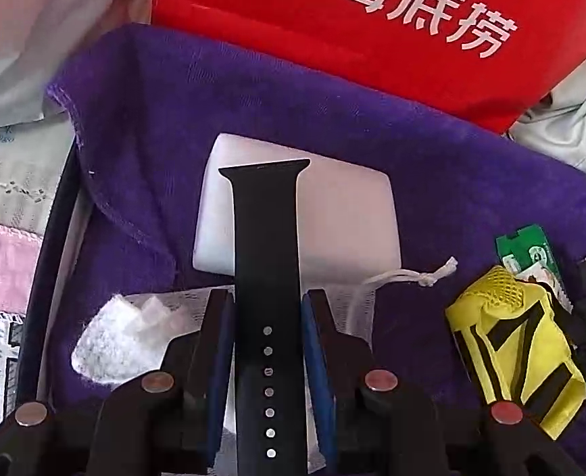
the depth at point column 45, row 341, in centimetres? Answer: About 11.9 cm
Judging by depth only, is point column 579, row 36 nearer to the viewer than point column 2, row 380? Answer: No
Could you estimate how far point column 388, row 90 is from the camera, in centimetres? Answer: About 20.3 cm
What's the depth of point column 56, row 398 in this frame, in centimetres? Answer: About 11.8 cm
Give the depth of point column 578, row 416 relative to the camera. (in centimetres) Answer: About 21.3 cm
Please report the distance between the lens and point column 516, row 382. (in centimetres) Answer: About 18.7 cm
